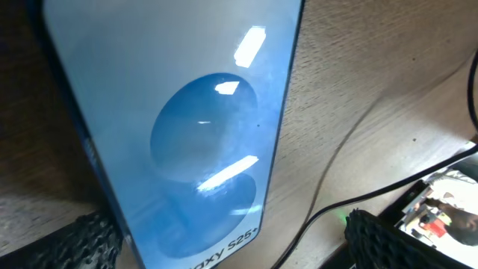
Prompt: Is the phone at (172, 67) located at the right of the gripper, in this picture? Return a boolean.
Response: False

